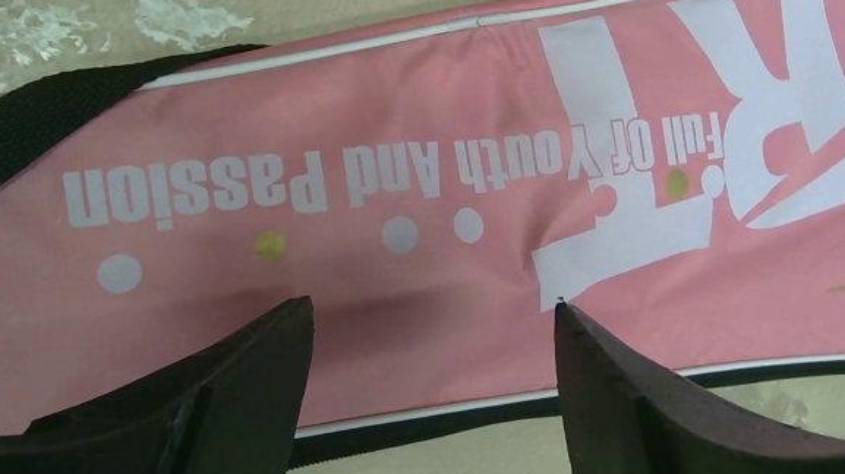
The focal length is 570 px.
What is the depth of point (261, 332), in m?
0.113
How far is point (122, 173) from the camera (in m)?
0.173
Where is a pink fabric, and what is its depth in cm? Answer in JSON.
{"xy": [686, 158], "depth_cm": 23.3}
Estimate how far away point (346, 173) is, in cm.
18.6
